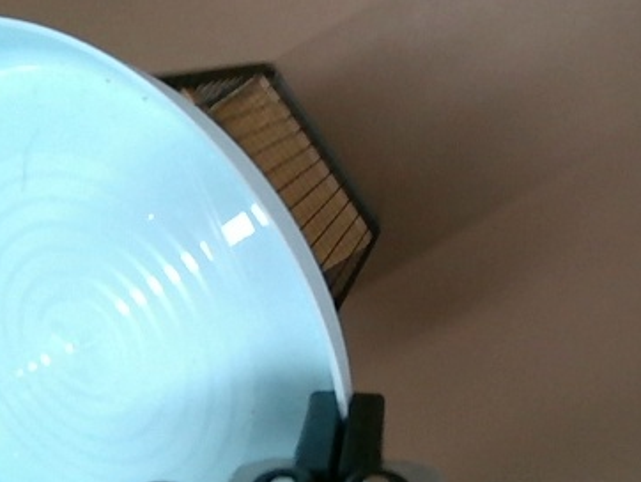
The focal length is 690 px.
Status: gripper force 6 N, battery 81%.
Question: Tell me which of the point at (85, 442) and the point at (103, 15) is more distant from the lens.
Answer: The point at (103, 15)

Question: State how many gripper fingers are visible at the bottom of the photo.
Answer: Two gripper fingers are visible.

Question: hey which is further back, the point at (22, 27) or the point at (480, 84)
Answer: The point at (480, 84)

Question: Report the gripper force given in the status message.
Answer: 6 N

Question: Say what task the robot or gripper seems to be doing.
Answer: It seems to be gripping a round, pale blue dish by its rim, perhaps to move it to or from the dark wire rack.

Question: Can you estimate how far the plate at pixel (55, 291) is from the point at (480, 84) in inches?
Answer: 15 inches

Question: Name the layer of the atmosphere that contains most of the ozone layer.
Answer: The stratosphere

Question: Would the plate at pixel (55, 291) be more than 15 inches from the camera in this shot?
Answer: Nope

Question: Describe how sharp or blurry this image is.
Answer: The image is somewhat soft and grainy, with little fine detail.

